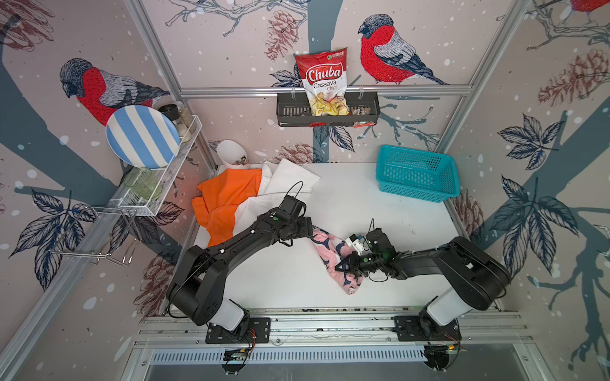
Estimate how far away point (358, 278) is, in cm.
82.5
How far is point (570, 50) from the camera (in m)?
0.601
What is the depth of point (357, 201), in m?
1.086
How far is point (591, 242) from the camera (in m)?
0.578
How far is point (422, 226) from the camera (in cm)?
100.9
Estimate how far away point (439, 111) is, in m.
1.078
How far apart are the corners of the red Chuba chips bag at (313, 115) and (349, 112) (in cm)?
14.0
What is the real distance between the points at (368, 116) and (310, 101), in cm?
23.3
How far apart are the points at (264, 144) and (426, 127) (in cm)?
81.5
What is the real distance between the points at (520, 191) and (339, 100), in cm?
69.2
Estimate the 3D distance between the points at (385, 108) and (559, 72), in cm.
54.6
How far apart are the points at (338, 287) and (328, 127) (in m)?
0.721
